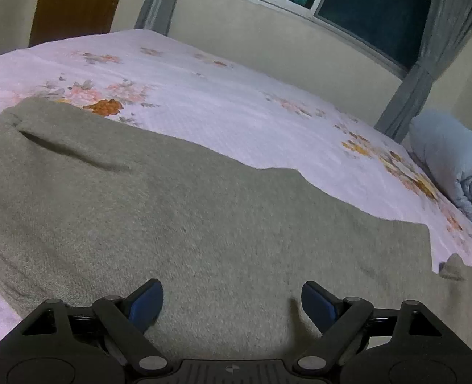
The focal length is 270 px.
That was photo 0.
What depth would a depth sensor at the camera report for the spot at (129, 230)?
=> ~6.5 inches.
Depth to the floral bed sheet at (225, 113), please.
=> ~18.3 inches.
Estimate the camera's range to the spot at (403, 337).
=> ~2.4 inches.
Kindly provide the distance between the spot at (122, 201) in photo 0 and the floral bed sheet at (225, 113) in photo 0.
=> ~12.8 inches.
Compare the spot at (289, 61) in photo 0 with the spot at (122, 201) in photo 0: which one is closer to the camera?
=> The spot at (122, 201) in photo 0.
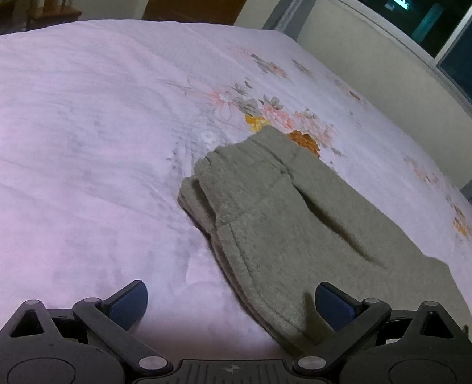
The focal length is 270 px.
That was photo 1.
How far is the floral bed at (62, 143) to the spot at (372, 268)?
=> ~10.3 inches.
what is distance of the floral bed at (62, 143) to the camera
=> ~6.7 inches.
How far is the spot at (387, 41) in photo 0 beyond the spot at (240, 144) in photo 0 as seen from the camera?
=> ~40.4 inches.
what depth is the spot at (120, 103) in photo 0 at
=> ~14.5 inches.
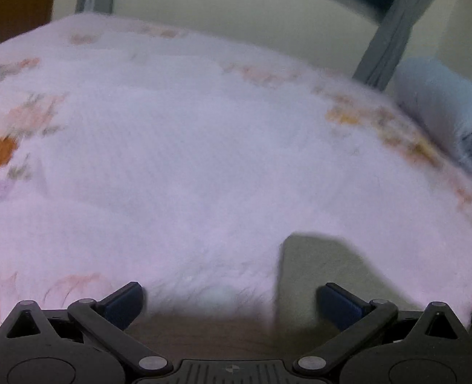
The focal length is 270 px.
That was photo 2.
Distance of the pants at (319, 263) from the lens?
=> ~7.0 inches.
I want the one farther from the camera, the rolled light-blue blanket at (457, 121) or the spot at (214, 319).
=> The rolled light-blue blanket at (457, 121).
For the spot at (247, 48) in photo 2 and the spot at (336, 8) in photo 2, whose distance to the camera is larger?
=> The spot at (336, 8) in photo 2.
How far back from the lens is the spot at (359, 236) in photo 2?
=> ~9.7 inches.
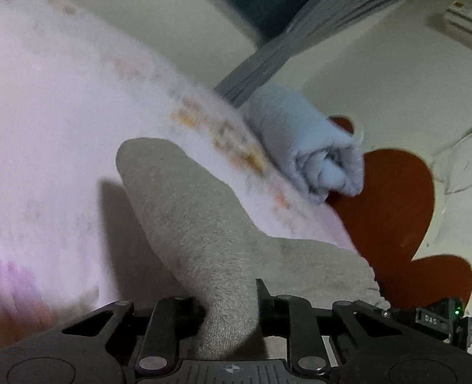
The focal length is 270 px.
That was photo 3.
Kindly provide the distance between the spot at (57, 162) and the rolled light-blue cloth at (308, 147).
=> ~35.1 inches.
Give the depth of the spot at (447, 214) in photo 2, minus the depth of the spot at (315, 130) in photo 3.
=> -24.9 inches.
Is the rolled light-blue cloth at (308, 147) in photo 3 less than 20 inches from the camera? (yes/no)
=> No.
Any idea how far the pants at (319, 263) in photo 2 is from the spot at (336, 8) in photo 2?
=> ~64.0 inches.
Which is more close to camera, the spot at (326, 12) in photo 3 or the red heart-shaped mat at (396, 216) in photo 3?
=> The red heart-shaped mat at (396, 216) in photo 3.
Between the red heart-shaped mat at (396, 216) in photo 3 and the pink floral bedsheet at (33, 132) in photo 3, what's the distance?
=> ~52.0 inches.
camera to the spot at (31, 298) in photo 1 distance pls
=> ~3.8 inches.
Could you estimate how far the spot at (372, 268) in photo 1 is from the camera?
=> ~7.8 inches.
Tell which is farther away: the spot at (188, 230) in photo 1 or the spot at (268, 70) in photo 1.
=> The spot at (268, 70) in photo 1.
